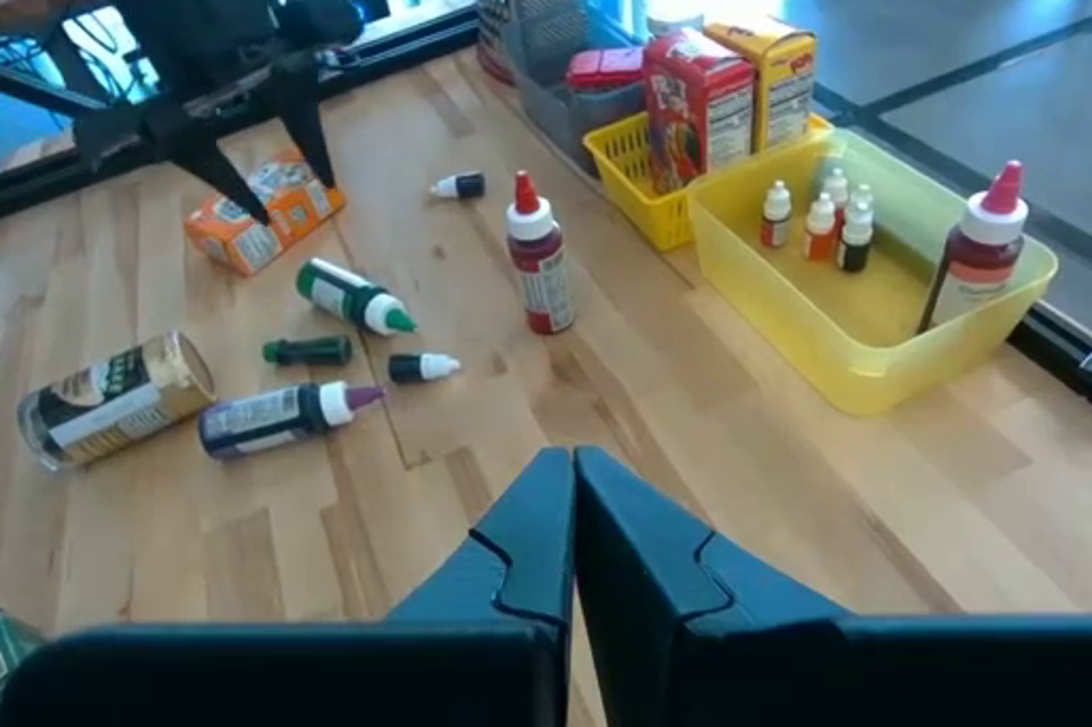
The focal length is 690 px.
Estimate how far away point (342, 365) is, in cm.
49.9
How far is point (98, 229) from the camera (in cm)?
70.7
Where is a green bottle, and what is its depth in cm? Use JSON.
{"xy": [359, 299], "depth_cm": 49.7}
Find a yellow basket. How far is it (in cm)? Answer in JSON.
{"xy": [876, 359], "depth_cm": 34.7}
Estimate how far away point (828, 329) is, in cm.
36.1
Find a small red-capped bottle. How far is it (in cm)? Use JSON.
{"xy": [533, 229], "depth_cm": 41.8}
